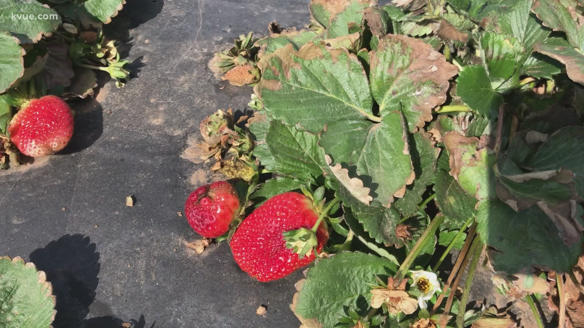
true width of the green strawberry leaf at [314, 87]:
2.2 inches
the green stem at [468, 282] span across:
0.1 inches
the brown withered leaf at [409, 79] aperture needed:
1.8 inches
